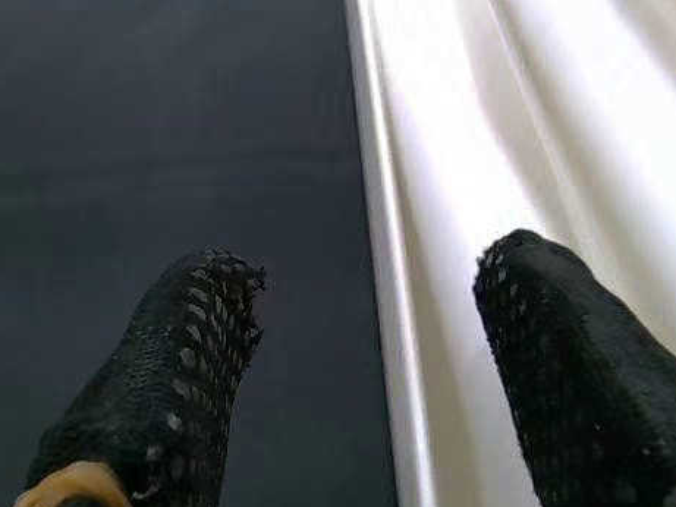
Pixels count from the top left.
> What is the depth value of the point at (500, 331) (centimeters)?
9.1cm.
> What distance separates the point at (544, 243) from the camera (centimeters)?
9.2cm.
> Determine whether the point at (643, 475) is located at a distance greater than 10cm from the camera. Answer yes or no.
No.
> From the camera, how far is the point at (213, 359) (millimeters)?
75mm.
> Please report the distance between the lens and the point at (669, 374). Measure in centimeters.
6.4cm.
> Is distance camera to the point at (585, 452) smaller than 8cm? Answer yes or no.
Yes.
